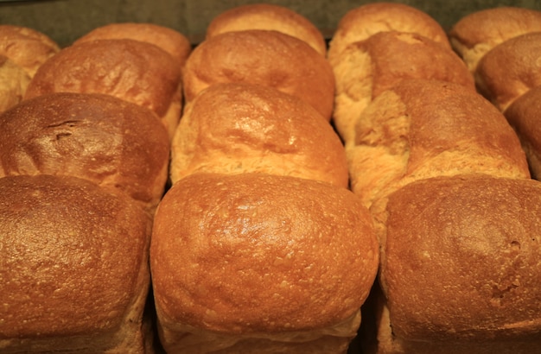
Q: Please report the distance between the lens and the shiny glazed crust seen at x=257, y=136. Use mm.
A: around 384mm
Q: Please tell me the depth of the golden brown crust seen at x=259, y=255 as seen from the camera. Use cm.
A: around 33.1cm
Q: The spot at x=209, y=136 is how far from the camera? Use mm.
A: around 390mm
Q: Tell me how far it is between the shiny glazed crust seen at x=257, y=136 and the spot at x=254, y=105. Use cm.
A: around 2.3cm
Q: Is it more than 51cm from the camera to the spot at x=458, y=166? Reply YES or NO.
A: NO
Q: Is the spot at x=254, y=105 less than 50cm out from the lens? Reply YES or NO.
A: YES
